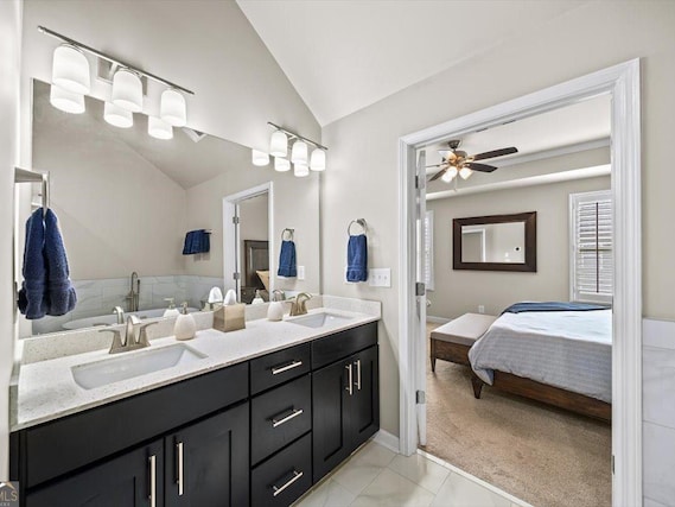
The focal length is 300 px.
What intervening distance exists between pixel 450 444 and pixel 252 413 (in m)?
1.49

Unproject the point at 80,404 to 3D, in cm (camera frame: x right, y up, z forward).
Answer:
(-76, -44, 83)

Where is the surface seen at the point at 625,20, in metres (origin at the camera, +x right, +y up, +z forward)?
(1.18, 0.95, 1.28)

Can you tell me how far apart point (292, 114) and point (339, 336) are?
163 centimetres

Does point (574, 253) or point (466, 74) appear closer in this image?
point (466, 74)

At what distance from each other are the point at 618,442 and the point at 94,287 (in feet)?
7.78

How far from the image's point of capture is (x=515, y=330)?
251cm

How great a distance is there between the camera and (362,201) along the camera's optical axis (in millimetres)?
2141

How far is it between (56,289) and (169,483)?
0.76 meters

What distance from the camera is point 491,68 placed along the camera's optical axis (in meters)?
1.61

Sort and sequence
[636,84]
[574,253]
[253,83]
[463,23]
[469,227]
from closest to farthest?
[636,84]
[463,23]
[253,83]
[574,253]
[469,227]

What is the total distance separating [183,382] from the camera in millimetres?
1047

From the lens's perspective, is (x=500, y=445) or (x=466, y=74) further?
(x=500, y=445)

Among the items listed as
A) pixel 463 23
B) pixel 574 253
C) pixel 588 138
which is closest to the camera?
pixel 463 23

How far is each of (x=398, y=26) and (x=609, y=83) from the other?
1055 mm

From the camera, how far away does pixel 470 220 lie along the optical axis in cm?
519

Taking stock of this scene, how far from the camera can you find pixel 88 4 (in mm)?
1264

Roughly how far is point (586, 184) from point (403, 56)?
3829 millimetres

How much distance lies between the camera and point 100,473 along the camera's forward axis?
33.7 inches

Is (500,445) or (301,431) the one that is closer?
(301,431)

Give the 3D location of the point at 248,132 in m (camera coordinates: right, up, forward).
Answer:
(-0.60, 0.80, 1.94)

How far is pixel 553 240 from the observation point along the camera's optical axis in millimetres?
4472

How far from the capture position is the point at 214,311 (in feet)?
5.56
